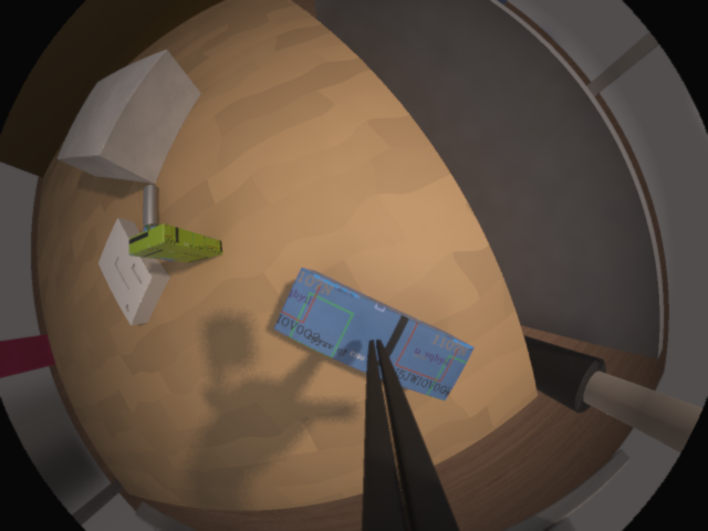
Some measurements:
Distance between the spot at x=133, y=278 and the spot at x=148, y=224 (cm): 6 centimeters
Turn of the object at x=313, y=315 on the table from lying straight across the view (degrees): 26 deg
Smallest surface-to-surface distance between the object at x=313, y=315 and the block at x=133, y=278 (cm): 15 centimeters
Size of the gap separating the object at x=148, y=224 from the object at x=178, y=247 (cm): 5 centimeters
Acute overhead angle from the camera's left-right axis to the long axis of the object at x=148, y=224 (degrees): 75 deg
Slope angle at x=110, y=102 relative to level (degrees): 0 deg
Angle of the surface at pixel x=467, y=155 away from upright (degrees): 0 deg
